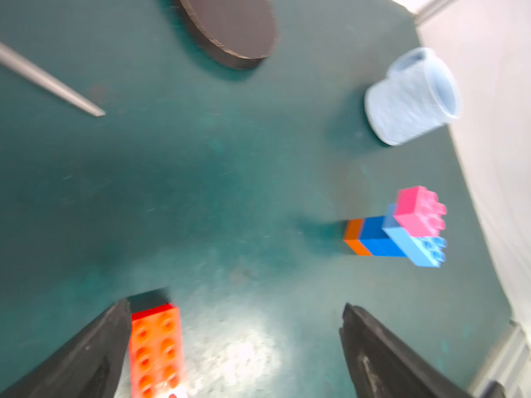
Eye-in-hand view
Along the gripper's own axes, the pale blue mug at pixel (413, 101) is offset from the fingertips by 24 cm right, 6 cm up and 26 cm forward.
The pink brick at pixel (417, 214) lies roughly 19 cm from the fingertips.
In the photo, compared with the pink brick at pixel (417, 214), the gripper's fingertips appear lower.
